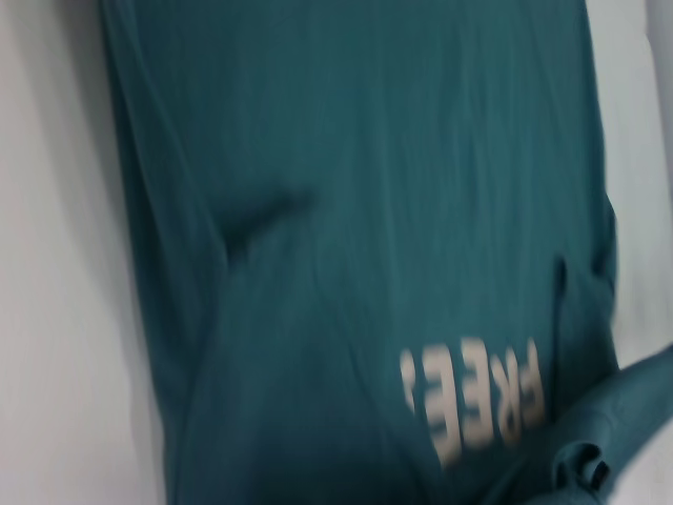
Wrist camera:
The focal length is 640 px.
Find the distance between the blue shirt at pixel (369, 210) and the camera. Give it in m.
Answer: ~0.30 m
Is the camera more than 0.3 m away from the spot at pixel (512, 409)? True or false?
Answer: true
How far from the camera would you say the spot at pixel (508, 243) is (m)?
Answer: ~0.41 m
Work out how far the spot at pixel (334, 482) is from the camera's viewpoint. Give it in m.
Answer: ~0.26 m
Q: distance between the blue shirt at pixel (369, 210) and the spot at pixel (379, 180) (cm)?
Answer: ~2 cm
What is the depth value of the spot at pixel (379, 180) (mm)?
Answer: ~311 mm
